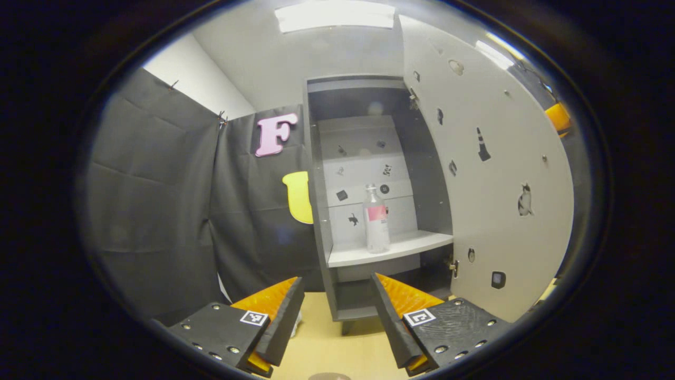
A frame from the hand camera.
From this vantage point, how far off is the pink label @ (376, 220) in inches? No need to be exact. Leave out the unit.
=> 17
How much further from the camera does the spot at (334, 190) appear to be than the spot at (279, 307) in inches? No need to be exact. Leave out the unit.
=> 24
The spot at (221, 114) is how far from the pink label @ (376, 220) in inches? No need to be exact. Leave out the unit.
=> 61
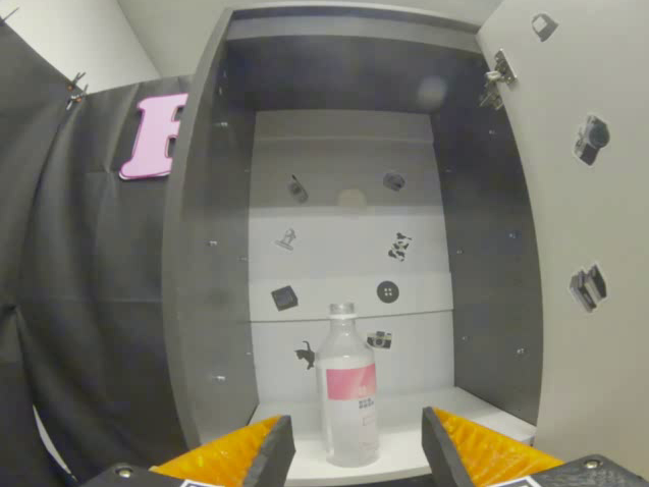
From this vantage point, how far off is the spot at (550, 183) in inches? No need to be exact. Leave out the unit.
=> 10
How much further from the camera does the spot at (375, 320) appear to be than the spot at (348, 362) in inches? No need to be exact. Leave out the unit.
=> 9
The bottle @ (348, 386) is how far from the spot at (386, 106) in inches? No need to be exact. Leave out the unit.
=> 23
